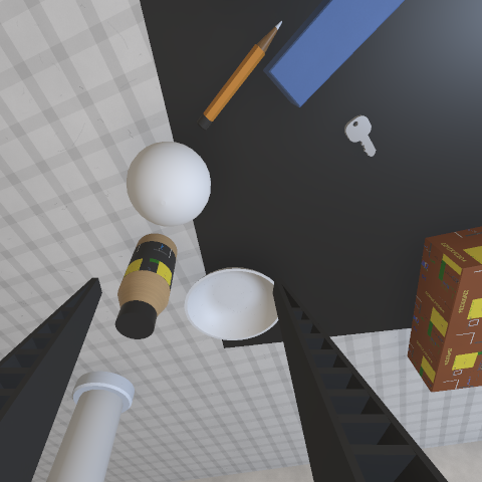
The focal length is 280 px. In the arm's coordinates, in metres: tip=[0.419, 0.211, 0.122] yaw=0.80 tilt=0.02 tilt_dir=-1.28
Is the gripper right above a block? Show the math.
Block: pixel (324, 44)
Spot straight below the gripper: (197, 196)
Gap right in the picture ≈ 0.083 m
Gap up in the picture ≈ 0.093 m
Picture right, in the arm's axes = (cos(yaw), sin(yaw)) = (cos(0.80), sin(0.80)) = (0.697, 0.717)
Picture up, in the arm's axes = (-sin(yaw), cos(yaw)) = (-0.717, 0.697)
Move = gap right × picture right + gap up × picture up = 0.083 × (0.697, 0.717) + 0.093 × (-0.717, 0.697) = (-0.009, 0.124) m
Goal = tip + move = (0.419, 0.211) + (-0.009, 0.124) = (0.410, 0.335) m
Length of the move = √((-0.009)² + 0.124²) = 0.124 m
Lined up (within 0.02 m)? 0.124 ≥ 0.02, so no
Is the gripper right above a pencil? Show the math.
Pencil: pixel (237, 79)
Spot straight below the gripper: (197, 196)
Gap right in the picture ≈ 0.029 m
Gap up in the picture ≈ 0.072 m
Picture right, in the arm's axes = (cos(yaw), sin(yaw)) = (cos(0.80), sin(0.80)) = (0.697, 0.717)
Picture up, in the arm's axes = (-sin(yaw), cos(yaw)) = (-0.717, 0.697)
Move = gap right × picture right + gap up × picture up = 0.029 × (0.697, 0.717) + 0.072 × (-0.717, 0.697) = (-0.031, 0.071) m
Goal = tip + move = (0.419, 0.211) + (-0.031, 0.071) = (0.388, 0.282) m
Length of the move = √((-0.031)² + 0.071²) = 0.077 m
Lined up (within 0.02 m)? 0.077 ≥ 0.02, so no
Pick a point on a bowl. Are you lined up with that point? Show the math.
Bowl: pixel (232, 304)
Spot straight below the gripper: (197, 196)
Gap right in the picture ≈ 0.037 m
Gap up in the picture ≈ -0.164 m
Picture right, in the arm's axes = (cos(yaw), sin(yaw)) = (cos(0.80), sin(0.80)) = (0.697, 0.717)
Picture up, in the arm's axes = (-sin(yaw), cos(yaw)) = (-0.717, 0.697)
Move = gap right × picture right + gap up × picture up = 0.037 × (0.697, 0.717) + (-0.164) × (-0.717, 0.697) = (0.143, -0.088) m
Goal = tip + move = (0.419, 0.211) + (0.143, -0.088) = (0.562, 0.123) m
Length of the move = √(0.143² + (-0.088)²) = 0.168 m
Lined up (within 0.02 m)? 0.168 ≥ 0.02, so no
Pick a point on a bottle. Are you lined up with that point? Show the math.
Bottle: pixel (146, 285)
Spot straight below the gripper: (197, 196)
Gap right in the picture ≈ -0.042 m
Gap up in the picture ≈ -0.070 m
Picture right, in the arm's axes = (cos(yaw), sin(yaw)) = (cos(0.80), sin(0.80)) = (0.697, 0.717)
Picture up, in the arm's axes = (-sin(yaw), cos(yaw)) = (-0.717, 0.697)
Move = gap right × picture right + gap up × picture up = -0.042 × (0.697, 0.717) + (-0.070) × (-0.717, 0.697) = (0.021, -0.079) m
Goal = tip + move = (0.419, 0.211) + (0.021, -0.079) = (0.440, 0.132) m
Length of the move = √(0.021² + (-0.079)²) = 0.082 m
Lined up (within 0.02 m)? 0.082 ≥ 0.02, so no
